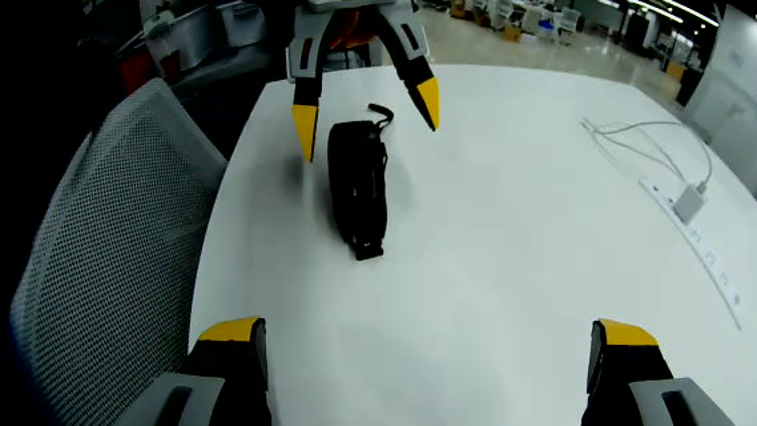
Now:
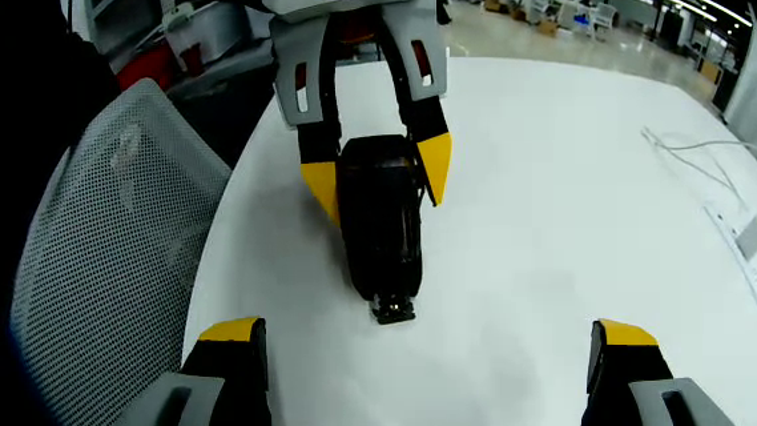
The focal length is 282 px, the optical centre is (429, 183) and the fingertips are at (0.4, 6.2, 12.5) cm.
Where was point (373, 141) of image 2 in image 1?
[352, 124]
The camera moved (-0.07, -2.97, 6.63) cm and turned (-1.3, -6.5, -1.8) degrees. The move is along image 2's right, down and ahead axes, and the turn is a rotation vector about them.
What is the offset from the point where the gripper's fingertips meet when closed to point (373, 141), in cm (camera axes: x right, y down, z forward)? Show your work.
Same point in image 1: (352, 124)
Lens distortion: too large to triangulate
Estimated depth: about 16.3 cm
Right of the camera = (x - centre x) * depth / focal length = (373 - 429) * 16.3 / 282 = -3.2 cm
Down from the camera = (y - centre y) * depth / focal length = (141 - 183) * 16.3 / 282 = -2.4 cm
From the fingertips = (right, down, depth) - fingertips = (-3.2, -2.4, 16.3) - (0.4, 6.2, 12.5) = (-3.6, -8.6, 3.8) cm
Between the fingers? no
